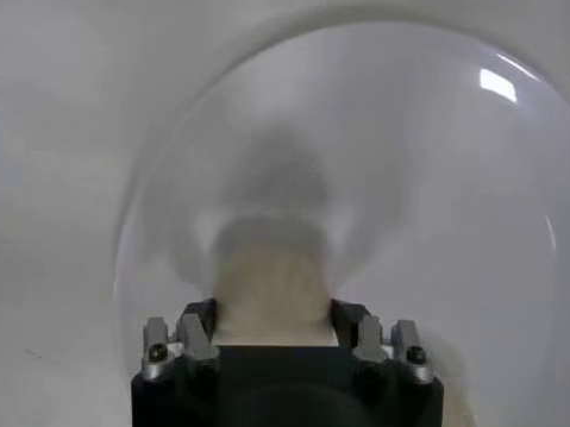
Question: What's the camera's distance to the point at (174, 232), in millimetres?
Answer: 228 millimetres

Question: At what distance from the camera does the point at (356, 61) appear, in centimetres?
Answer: 24 centimetres

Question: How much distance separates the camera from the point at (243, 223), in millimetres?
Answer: 241 millimetres

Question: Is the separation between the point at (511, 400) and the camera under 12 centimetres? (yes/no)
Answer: No

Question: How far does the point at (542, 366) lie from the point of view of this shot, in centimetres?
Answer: 27 centimetres

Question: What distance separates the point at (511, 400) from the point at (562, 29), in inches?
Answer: 10 inches

